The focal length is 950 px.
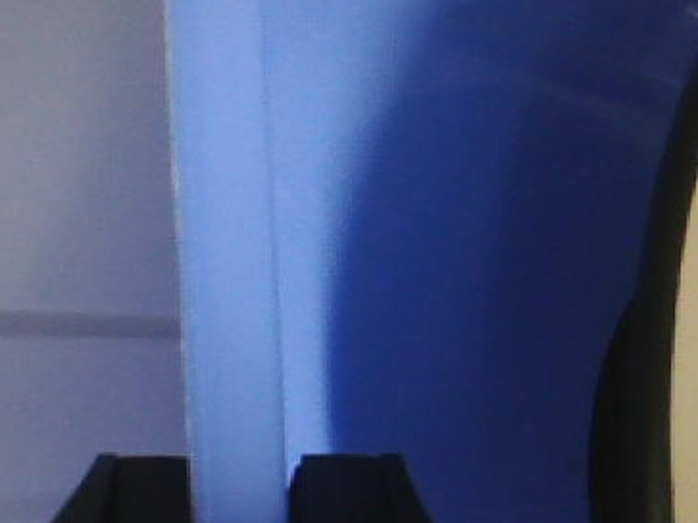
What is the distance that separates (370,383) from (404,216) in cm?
3.5

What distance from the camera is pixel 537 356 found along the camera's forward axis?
0.209 m

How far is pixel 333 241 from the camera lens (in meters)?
0.183

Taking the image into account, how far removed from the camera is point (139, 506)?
90mm

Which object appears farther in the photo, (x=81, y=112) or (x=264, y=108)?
(x=81, y=112)

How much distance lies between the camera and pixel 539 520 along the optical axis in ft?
0.663

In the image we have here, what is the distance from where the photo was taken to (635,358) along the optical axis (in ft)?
0.415

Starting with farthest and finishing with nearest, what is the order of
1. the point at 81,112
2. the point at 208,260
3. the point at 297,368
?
the point at 81,112, the point at 297,368, the point at 208,260

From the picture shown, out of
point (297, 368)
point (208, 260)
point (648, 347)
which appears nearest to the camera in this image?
point (208, 260)

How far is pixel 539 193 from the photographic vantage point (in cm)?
21.5

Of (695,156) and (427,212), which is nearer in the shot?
(695,156)

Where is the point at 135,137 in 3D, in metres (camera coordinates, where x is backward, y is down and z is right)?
(-0.224, -0.030, -0.051)

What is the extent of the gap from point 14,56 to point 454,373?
118 millimetres

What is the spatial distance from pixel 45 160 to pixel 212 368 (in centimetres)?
12.8

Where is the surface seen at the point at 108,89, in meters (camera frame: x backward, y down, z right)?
(-0.220, -0.041, -0.057)

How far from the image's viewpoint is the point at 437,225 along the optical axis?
0.643 feet

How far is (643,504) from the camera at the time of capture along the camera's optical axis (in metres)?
0.119

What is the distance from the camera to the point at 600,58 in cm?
22.1

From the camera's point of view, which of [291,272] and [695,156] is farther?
[291,272]

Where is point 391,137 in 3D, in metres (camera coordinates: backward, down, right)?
(-0.192, -0.025, 0.008)

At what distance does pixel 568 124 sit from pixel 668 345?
107 mm

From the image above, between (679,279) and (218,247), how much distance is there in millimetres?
64

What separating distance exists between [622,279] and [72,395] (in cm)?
13.1
